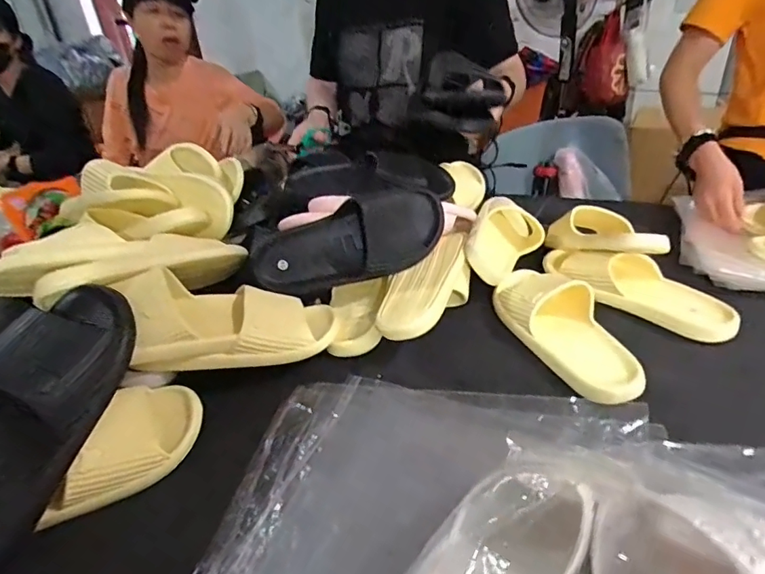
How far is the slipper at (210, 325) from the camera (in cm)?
60.0
